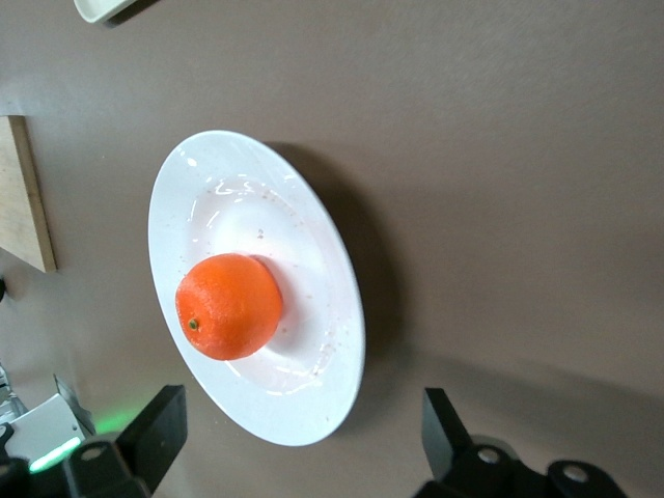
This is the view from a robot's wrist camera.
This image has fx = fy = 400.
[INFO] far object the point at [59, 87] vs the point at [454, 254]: the point at [59, 87]
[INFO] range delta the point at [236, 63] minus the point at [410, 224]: 5.7 cm
